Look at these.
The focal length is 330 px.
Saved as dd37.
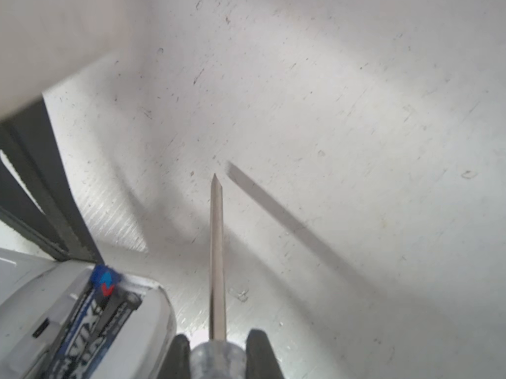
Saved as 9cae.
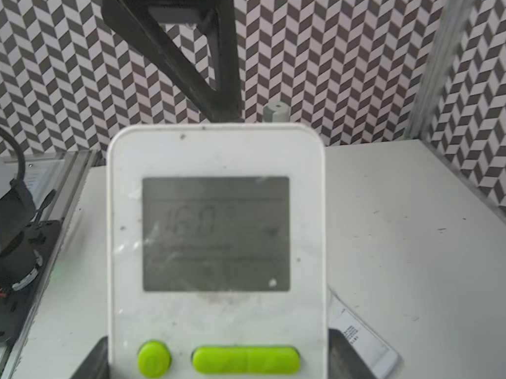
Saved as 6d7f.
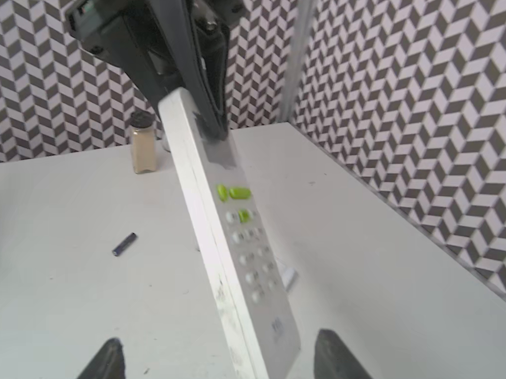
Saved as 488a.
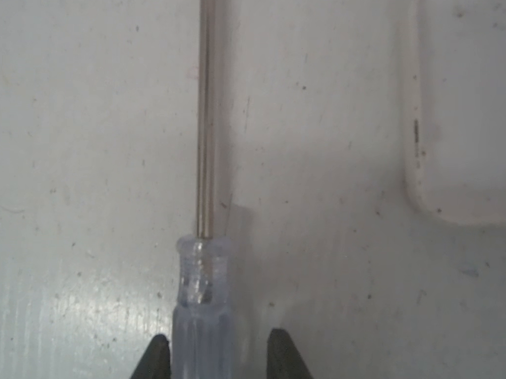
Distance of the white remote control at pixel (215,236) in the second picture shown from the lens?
Depth: 0.084 m.
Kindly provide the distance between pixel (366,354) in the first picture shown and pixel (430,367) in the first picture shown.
Estimated: 0.018 m.
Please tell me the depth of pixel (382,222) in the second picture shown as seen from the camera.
It's about 0.576 m away.
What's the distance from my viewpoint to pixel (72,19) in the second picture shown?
It's about 0.555 m away.
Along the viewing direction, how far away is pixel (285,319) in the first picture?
It's roughly 0.131 m from the lens.
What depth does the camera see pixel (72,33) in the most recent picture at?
Approximately 0.095 m.
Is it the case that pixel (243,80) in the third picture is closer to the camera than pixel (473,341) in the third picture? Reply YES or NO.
NO
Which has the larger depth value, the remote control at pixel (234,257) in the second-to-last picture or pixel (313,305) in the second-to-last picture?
That would be pixel (313,305) in the second-to-last picture.
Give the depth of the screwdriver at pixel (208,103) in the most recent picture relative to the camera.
Roughly 0.094 m.
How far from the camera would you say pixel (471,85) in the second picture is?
0.619 m.
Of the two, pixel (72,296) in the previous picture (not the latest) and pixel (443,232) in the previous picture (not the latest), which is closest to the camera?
Pixel (72,296) in the previous picture (not the latest).
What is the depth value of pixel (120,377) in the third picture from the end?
It's 0.081 m away.
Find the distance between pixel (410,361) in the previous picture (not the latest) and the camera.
0.424 m.
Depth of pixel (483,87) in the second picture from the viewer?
It's roughly 0.600 m from the lens.
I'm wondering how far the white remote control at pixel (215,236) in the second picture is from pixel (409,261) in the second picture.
Approximately 0.497 m.
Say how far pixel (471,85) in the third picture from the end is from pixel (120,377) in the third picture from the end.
Roughly 0.705 m.
